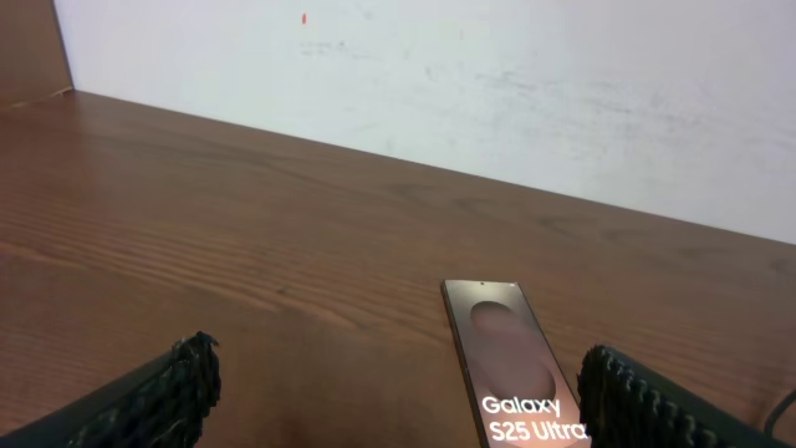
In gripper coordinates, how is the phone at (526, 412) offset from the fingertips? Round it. 9 centimeters right, 16 centimeters down and 12 centimeters forward
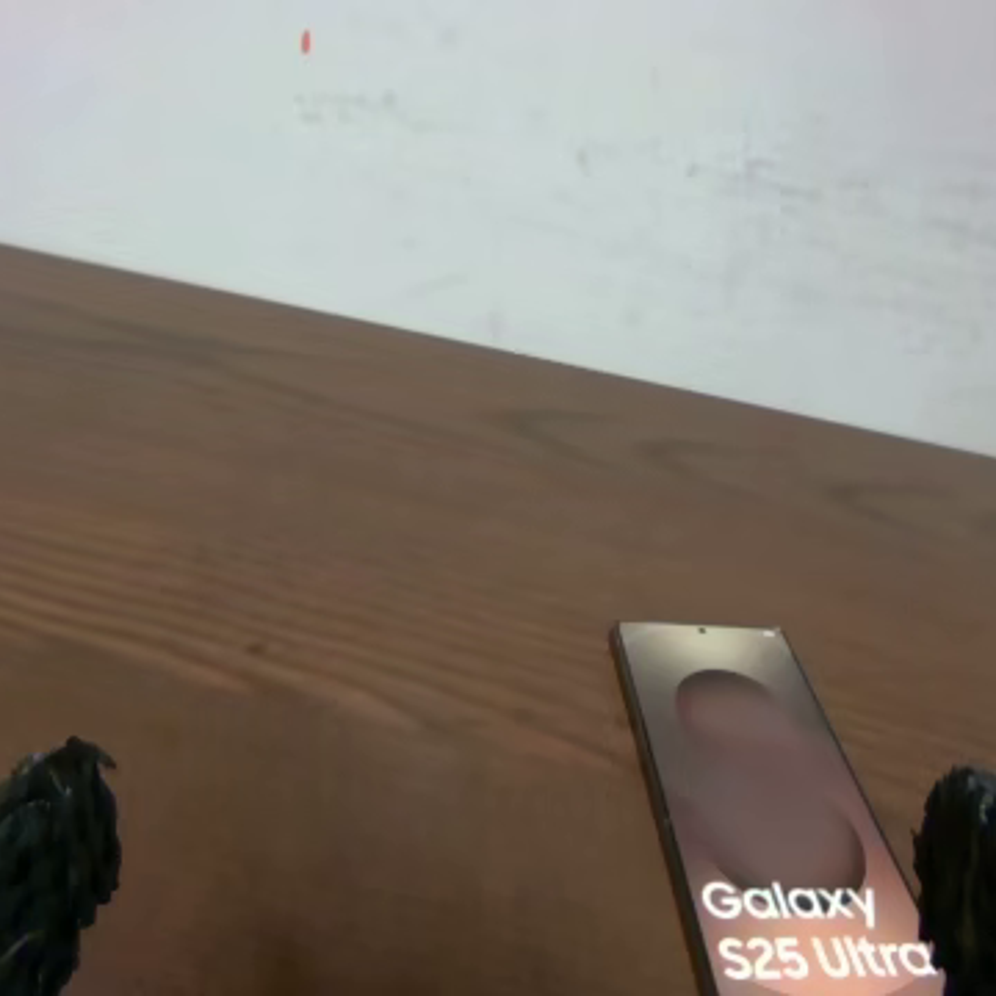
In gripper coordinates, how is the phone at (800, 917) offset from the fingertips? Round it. 9 centimeters right, 16 centimeters down and 12 centimeters forward
